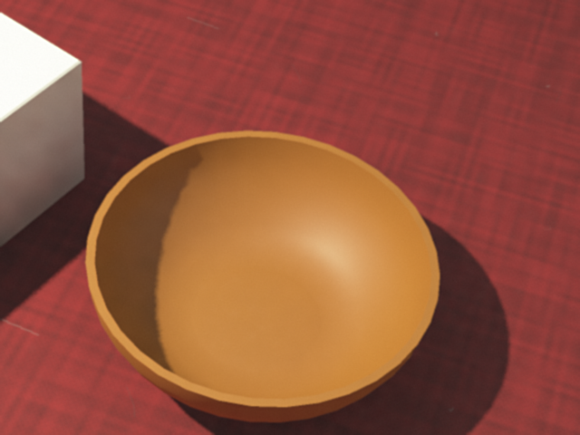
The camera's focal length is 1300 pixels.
i need the depth for the bowl near (x=261, y=275)
Answer in a sentence.
The bowl near (x=261, y=275) has a depth from the camera of 0.501 metres.
i need the depth for point (x=315, y=293)
Answer in a sentence.
Point (x=315, y=293) has a depth from the camera of 0.498 metres.
i need the depth for point (x=350, y=320)
Answer in a sentence.
Point (x=350, y=320) has a depth from the camera of 0.490 metres.
